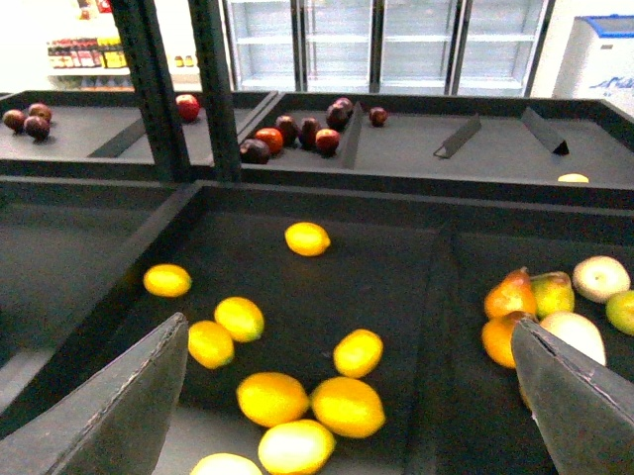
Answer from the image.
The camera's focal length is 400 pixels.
need width of the yellow-orange lemon 9.1 centimeters
Guess how far the yellow-orange lemon is from the lens. 79.1 centimeters
